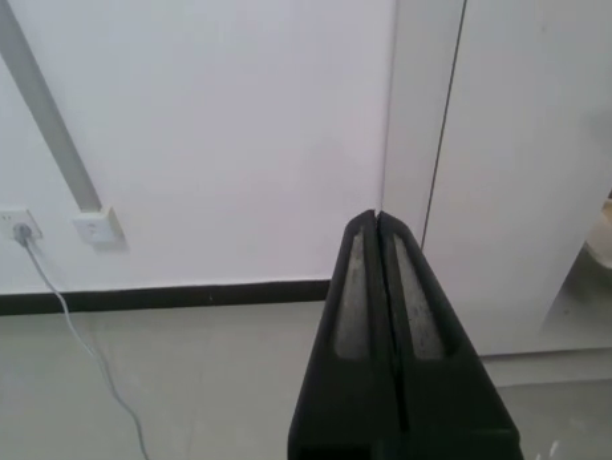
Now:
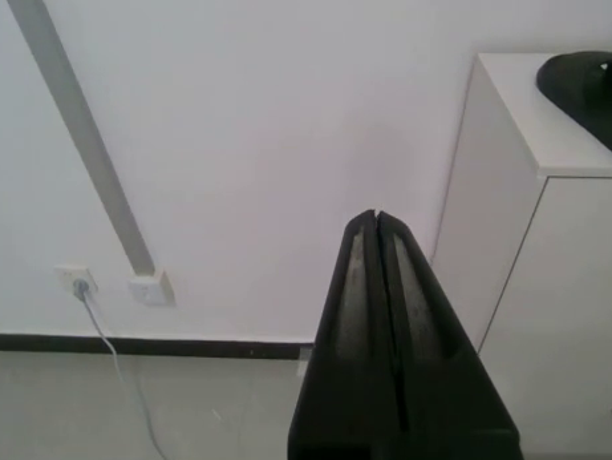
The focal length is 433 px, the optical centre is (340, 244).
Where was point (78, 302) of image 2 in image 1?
[21, 248]
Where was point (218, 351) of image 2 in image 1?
[175, 299]
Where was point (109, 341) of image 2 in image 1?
[61, 296]
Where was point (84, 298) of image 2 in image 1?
[26, 243]
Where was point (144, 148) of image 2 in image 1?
[77, 59]
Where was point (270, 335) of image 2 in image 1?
[227, 276]
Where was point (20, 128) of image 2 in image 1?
out of view
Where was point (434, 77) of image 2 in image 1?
out of view
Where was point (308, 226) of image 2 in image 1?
[255, 143]
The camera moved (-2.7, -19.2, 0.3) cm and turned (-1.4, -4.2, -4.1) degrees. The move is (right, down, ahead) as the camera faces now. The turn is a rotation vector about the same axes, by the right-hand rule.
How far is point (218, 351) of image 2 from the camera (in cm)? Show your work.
Same point in image 1: (175, 299)
Lens distortion: small
Corrected for the turn = (175, 299) rotated by (1.4, 4.2, 4.1) degrees = (208, 277)
Disparity in y = 277 − 351 = -74 px
Pixels from centre = 277 − 244 = 33 px
Depth = (focal length × move down − pixels from centre × move ahead) / disparity = (433 × (-19.2) − 33 × 0.3) / (-74) = (-8313.6 − 9.9) / (-74) = -8323.5 / (-74) = 112.5 cm
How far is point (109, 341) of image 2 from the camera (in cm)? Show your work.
Same point in image 1: (61, 296)
Lens distortion: small
Corrected for the turn = (61, 296) rotated by (1.4, 4.2, 4.1) degrees = (102, 265)
Disparity in y = 265 − 341 = -76 px
Pixels from centre = 265 − 244 = 21 px
Depth = (focal length × move down − pixels from centre × move ahead) / disparity = (433 × (-19.2) − 21 × 0.3) / (-76) = (-8313.6 − 6.3) / (-76) = -8319.9 / (-76) = 109.5 cm
